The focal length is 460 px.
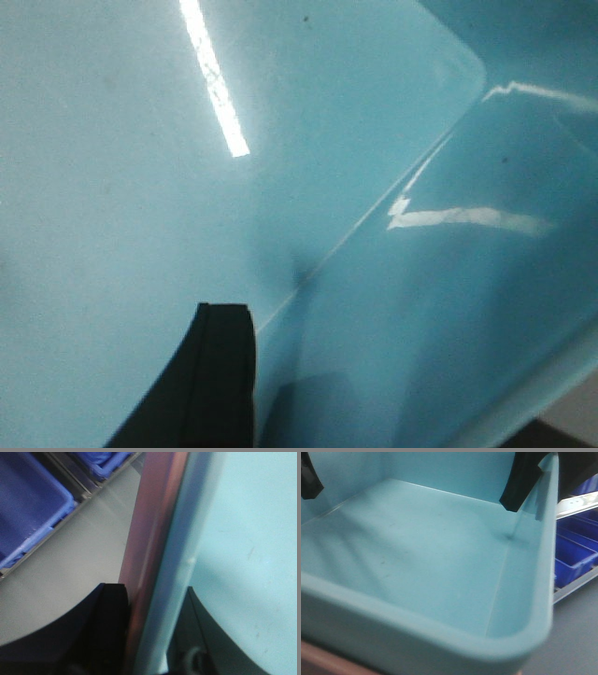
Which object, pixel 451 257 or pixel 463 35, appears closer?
pixel 451 257

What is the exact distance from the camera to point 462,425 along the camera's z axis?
7.2cm

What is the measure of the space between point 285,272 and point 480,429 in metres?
0.09

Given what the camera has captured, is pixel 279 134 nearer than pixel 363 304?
No

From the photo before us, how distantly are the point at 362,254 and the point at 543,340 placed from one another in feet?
0.24

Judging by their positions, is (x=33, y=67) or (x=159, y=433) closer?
(x=159, y=433)

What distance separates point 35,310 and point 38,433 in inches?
1.92

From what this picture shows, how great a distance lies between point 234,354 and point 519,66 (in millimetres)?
100

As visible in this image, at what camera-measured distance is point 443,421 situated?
0.08 m

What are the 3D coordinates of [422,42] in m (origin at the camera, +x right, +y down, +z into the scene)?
(0.037, -0.049, 0.138)

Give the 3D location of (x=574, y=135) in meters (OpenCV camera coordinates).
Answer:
(0.053, -0.014, 0.090)

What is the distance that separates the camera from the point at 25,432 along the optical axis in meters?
0.17

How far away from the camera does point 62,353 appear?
17.0cm

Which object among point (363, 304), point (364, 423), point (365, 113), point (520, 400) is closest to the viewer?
point (520, 400)

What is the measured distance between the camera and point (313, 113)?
147mm

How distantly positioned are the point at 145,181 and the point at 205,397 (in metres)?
0.10

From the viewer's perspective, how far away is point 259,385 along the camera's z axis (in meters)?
0.15

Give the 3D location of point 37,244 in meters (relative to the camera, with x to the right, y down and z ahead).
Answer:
(-0.091, 0.013, 0.163)

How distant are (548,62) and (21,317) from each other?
0.604ft

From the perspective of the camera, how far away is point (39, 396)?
173 millimetres

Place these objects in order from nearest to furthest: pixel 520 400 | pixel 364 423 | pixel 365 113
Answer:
pixel 520 400
pixel 364 423
pixel 365 113

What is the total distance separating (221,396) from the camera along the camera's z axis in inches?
2.95

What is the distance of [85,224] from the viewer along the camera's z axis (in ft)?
0.53
